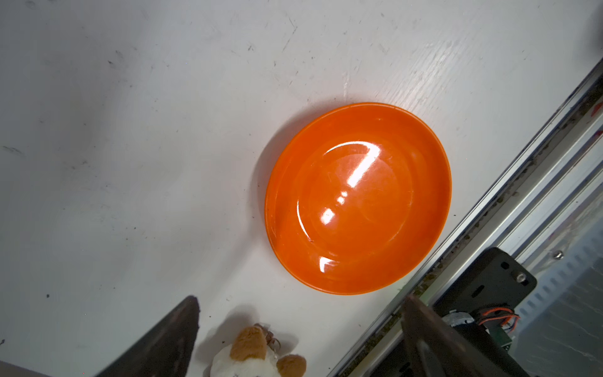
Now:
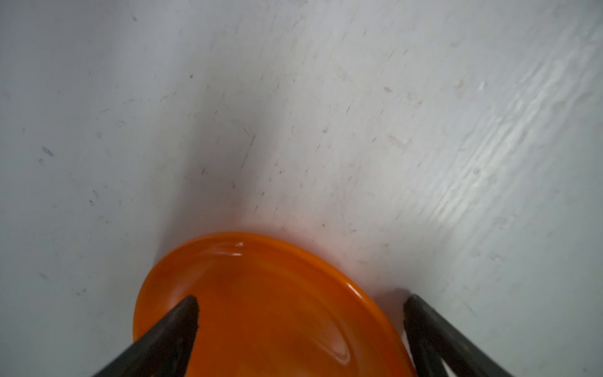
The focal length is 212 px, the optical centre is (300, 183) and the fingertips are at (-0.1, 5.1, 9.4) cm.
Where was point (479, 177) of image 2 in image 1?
[416, 76]
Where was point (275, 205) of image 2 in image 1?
[304, 82]
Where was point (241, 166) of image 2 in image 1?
[283, 48]
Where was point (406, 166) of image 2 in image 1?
[385, 64]
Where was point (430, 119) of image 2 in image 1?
[399, 38]
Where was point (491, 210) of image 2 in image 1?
[418, 94]
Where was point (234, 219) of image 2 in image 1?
[272, 91]
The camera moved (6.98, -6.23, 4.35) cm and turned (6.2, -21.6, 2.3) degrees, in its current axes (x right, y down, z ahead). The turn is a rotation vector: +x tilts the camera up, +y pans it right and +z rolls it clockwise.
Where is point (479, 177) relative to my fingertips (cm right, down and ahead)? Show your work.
Match in image 1: (416, 76)
Lens distortion: small, but non-square pixels can throw off triangulation
Estimated depth ≈ 7.9 cm
Right of the camera = (x − centre x) × depth ÷ focal length = (479 − 300) × 7.9 ÷ 212 = 6.7 cm
Down from the camera = (y − centre y) × depth ÷ focal length = (177 − 183) × 7.9 ÷ 212 = -0.2 cm
From the fingertips = (right, down, depth) − fingertips = (6.7, -0.2, 7.9) − (-0.1, 5.1, 9.4) = (6.8, -5.3, -1.5) cm
Would the fingertips close on that exact spot? no
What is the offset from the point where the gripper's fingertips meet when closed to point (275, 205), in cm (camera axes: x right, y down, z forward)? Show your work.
Match in image 1: (304, 82)
Lens distortion: small
Corrected for the turn = (304, 82) rotated by (-6.2, 21.6, -2.3) degrees = (383, 101)
Disparity in x = 383 − 275 = 108 px
Pixels from centre = 383 − 300 = 83 px
Depth = (focal length × move right − pixels from centre × move ahead) ÷ disparity = (212 × 6.98 − 83 × 4.35) ÷ 108 = (1479.76 − 361.05) ÷ 108 = 1118.71 ÷ 108 = 10.4 cm
Right of the camera = (x − centre x) × depth ÷ focal length = (275 − 300) × 10.4 ÷ 212 = -1.2 cm
Down from the camera = (y − centre y) × depth ÷ focal length = (205 − 183) × 10.4 ÷ 212 = 1.1 cm
From the fingertips = (right, down, depth) − fingertips = (-1.2, 1.1, 10.4) − (-0.1, 5.1, 9.4) = (-1.1, -4.0, 1.0) cm
Would the fingertips close on that exact spot? no
